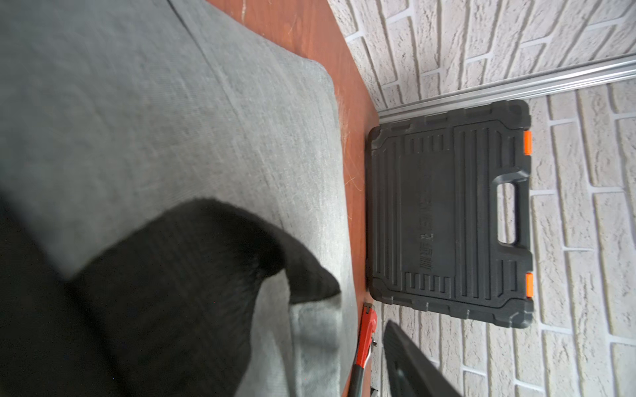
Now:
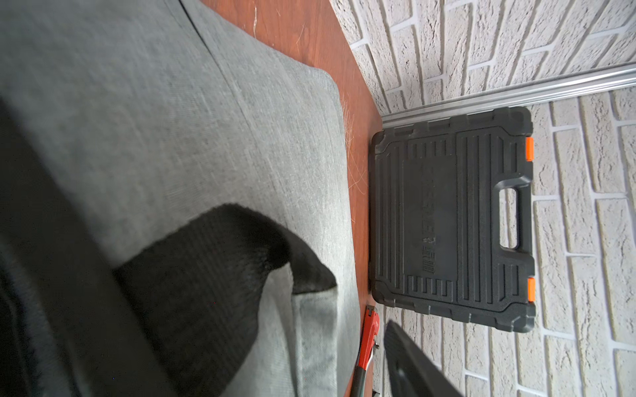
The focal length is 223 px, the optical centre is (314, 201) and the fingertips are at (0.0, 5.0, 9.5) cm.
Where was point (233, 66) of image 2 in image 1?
[217, 50]
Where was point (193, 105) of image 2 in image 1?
[170, 90]
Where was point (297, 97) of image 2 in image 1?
[290, 88]
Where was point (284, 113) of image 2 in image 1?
[276, 103]
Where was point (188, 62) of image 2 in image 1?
[164, 42]
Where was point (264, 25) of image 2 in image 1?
[253, 13]
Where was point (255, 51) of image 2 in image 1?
[243, 37]
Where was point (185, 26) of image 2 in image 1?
[161, 5]
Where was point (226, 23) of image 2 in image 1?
[210, 6]
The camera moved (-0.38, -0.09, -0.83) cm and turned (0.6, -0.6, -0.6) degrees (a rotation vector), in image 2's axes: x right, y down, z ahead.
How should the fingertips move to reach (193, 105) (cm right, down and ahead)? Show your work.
In image 1: (170, 90)
Lens distortion: small
Without the rotation = (170, 90) rotated by (-0.6, 0.6, 0.6) degrees = (175, 92)
Disparity in x = 175 - 193 = -18 px
Pixels from centre = 175 - 314 = -139 px
Depth = (focal length · move right - pixels from centre · move ahead) / disparity = (223 · (-0.38) - (-139) · (-0.83)) / (-18) = (-84.74 - 115.37) / (-18) = -200.11 / (-18) = 11.1 cm
Right of the camera ≈ -6.0 cm
Down from the camera ≈ -4.5 cm
From the fingertips = (right, down, depth) - fingertips = (-6.0, -4.5, 11.1) - (0.0, 5.0, 9.5) = (-6.0, -9.5, 1.6) cm
Would closing now pinch that exact spot? no
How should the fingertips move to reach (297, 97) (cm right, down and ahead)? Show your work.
In image 1: (290, 88)
Lens distortion: small
Without the rotation = (290, 88) rotated by (-0.6, 0.6, 0.6) degrees = (294, 91)
Disparity in y = 91 - 97 = -6 px, too small to triangulate
Estimated depth ≈ 19.7 cm
Right of the camera ≈ -1.4 cm
Down from the camera ≈ -8.6 cm
From the fingertips = (right, down, depth) - fingertips = (-1.4, -8.6, 19.7) - (0.0, 5.0, 9.5) = (-1.4, -13.6, 10.2) cm
Would closing now pinch that exact spot? no
